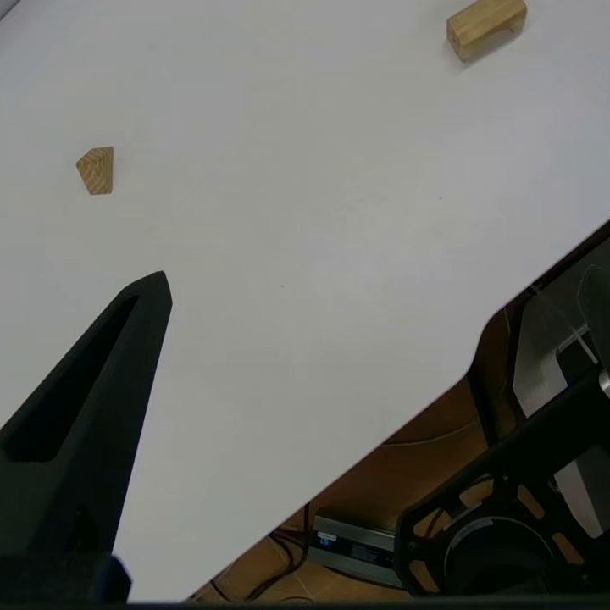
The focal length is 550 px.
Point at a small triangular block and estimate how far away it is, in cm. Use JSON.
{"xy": [94, 163], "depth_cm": 53.6}
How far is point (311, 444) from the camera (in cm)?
48.7
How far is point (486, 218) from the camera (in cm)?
46.9
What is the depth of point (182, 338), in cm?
51.7
